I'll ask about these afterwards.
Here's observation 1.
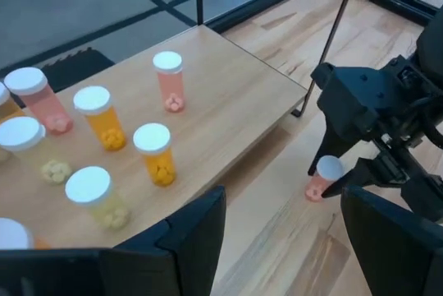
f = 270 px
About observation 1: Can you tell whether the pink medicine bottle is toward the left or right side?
Left.
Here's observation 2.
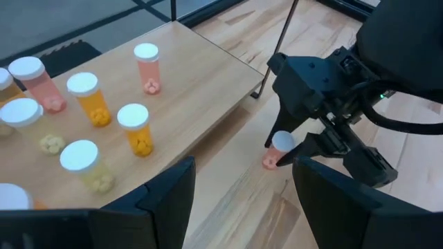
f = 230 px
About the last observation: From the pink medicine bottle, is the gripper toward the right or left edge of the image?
Right.
